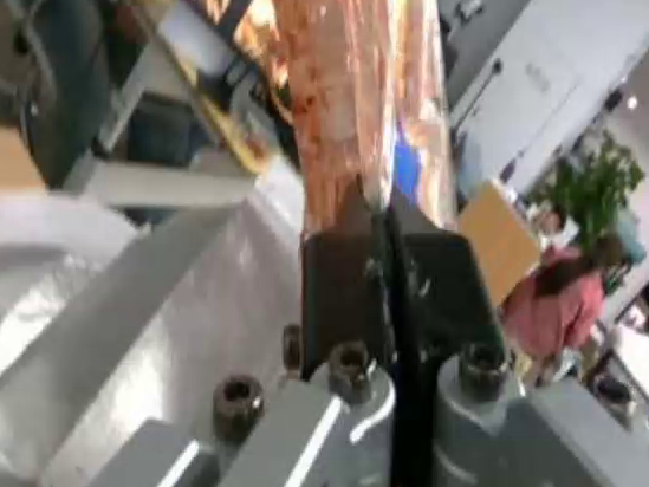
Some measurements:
**Question:** Quick check: how far is the surface at x=565, y=75 from the surface at x=206, y=46? Round it.
**Answer:** roughly 14 feet

**Question:** Quick check: how far is the surface at x=172, y=63 from the surface at x=50, y=56? Round it.
**Answer:** roughly 2 feet

**Question:** More than 10 feet between the camera and the surface at x=50, y=56? (yes/no)
**Answer:** no

**Question:** Please report the distance between the lens and the surface at x=565, y=75. Round it.
**Answer:** Somewhere near 16 feet.

**Question:** Compute the depth of the surface at x=172, y=63 in camera coordinates. Round it.
**Answer:** Approximately 5 feet.

